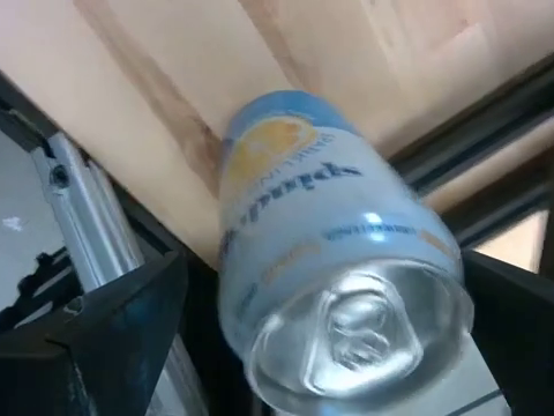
Q: Distance between point (263, 44) and point (406, 306) please
(Unit: inches)
A: 5.1
Q: depth from camera for point (510, 56)
(Unit: inches)
A: 7.3
Q: Can you tell me which is farther away, point (312, 234) or point (263, 44)?
A: point (263, 44)
Q: From this vantage point, how far off is point (473, 78) in inches?
A: 7.4
Q: Which is the closer of the two, point (539, 187) or point (115, 118)?
A: point (115, 118)
